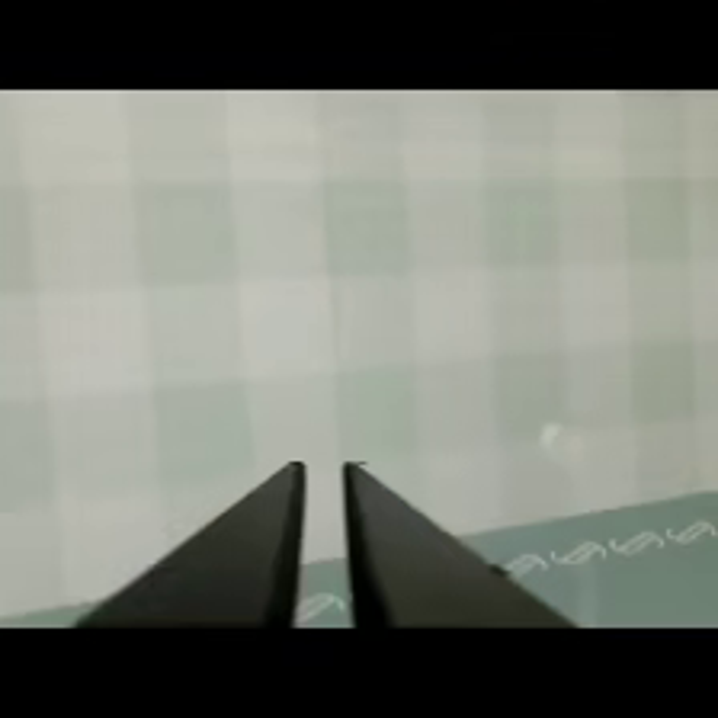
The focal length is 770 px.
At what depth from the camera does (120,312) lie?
1.001 ft

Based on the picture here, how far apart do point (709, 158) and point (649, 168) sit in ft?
0.131

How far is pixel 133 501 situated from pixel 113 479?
0.039 feet

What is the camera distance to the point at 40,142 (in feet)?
0.966

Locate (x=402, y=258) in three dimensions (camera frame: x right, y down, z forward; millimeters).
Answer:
(30, -51, 345)

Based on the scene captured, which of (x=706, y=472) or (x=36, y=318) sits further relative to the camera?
(x=706, y=472)

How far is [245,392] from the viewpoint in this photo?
1.061 feet

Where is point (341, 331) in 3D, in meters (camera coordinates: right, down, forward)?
(0.003, -0.017, 0.337)

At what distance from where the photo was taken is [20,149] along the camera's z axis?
29.2 cm

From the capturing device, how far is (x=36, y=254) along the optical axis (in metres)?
0.295

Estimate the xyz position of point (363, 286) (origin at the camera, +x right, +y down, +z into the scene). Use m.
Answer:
(0.013, -0.037, 0.339)

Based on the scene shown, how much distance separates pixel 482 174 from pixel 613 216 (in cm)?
7.6

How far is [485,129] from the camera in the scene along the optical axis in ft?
1.168

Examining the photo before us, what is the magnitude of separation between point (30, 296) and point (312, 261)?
0.114 m

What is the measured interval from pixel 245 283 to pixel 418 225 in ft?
0.276

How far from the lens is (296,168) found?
32.8cm

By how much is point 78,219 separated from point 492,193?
18.4cm

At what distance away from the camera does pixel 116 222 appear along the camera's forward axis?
11.98 inches

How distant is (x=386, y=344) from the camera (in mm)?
344
